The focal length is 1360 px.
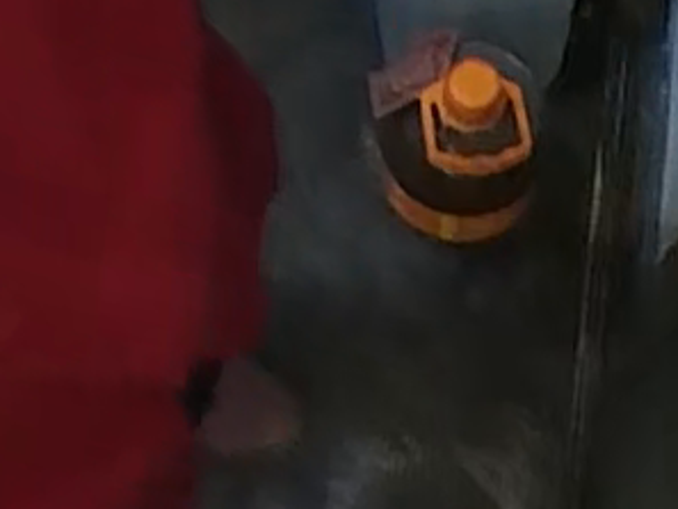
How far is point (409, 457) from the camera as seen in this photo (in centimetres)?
130.0

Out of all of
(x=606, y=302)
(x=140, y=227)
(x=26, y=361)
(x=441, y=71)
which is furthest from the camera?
(x=606, y=302)

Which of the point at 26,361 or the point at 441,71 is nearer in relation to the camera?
the point at 26,361

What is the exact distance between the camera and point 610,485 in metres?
1.250

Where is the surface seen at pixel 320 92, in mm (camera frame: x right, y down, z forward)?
(-18, -158, 1321)

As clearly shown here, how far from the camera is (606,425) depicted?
1.256m

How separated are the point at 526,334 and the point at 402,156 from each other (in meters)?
0.255

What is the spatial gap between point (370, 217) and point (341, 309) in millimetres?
93

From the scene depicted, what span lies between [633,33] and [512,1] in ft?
1.098

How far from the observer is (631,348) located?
1247 millimetres

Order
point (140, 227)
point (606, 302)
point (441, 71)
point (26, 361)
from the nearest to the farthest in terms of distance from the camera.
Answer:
point (26, 361), point (140, 227), point (441, 71), point (606, 302)

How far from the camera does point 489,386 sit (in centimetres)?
129.5

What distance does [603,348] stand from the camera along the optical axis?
1261 millimetres

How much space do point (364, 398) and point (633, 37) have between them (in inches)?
18.92

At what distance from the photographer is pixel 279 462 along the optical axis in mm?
1316

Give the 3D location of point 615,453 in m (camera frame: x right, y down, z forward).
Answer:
(0.254, 0.183, 1.251)

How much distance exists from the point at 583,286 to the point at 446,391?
0.165 meters

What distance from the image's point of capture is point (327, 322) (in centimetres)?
132.6

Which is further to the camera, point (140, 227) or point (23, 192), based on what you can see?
point (140, 227)

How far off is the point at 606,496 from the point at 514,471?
3.46 inches

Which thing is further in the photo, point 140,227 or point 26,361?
point 140,227

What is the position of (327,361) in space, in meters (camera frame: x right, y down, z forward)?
(-0.010, 0.102, 1.321)

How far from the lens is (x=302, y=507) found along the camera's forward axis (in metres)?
1.313
